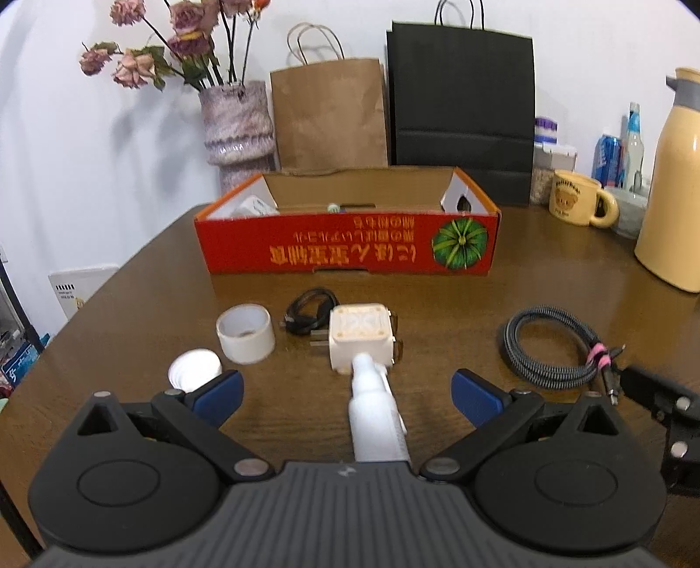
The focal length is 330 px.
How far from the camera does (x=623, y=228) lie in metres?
0.42

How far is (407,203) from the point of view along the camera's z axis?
53.1cm

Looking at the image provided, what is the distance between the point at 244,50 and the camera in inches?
20.04

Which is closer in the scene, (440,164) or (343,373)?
(343,373)

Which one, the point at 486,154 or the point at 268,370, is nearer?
the point at 268,370

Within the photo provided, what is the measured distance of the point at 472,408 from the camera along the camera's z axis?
0.381 ft

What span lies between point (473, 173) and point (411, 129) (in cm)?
13.5

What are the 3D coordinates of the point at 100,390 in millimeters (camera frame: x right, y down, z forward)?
(-218, 87, 216)

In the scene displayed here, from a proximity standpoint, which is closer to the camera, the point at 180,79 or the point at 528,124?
the point at 528,124

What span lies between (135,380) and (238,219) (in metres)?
0.19

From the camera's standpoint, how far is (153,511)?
4.0cm

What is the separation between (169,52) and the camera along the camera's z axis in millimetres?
441

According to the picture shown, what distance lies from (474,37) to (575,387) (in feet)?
1.77

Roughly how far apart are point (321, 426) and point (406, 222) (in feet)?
0.68

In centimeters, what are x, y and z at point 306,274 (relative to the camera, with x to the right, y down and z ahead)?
(-4.7, -1.9, 36.0)

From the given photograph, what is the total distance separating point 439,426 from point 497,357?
0.269ft

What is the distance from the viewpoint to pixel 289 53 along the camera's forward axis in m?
0.52

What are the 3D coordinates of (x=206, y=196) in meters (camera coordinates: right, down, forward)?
(-0.332, -0.223, 0.691)

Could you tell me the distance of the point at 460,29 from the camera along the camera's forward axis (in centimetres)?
39.2

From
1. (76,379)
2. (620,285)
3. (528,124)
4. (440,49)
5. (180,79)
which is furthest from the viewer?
(180,79)

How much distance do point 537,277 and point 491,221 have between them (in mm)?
94

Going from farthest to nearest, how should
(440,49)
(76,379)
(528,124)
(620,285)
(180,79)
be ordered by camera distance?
(180,79) > (528,124) > (440,49) > (620,285) > (76,379)

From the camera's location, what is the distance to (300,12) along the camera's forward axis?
0.47 m
